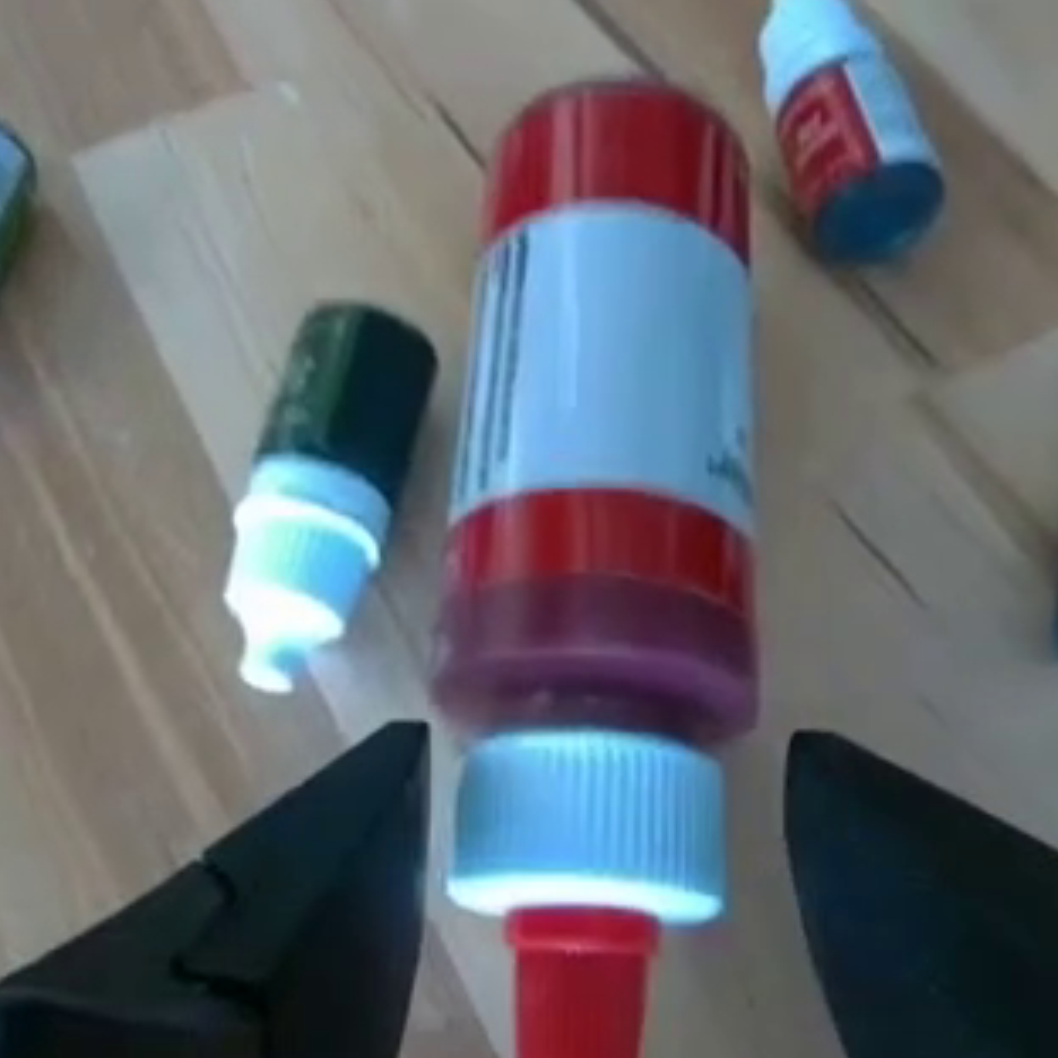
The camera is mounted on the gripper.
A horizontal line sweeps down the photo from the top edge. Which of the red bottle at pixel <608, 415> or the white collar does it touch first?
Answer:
The red bottle
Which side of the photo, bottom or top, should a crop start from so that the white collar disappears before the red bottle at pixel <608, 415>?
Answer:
Bottom
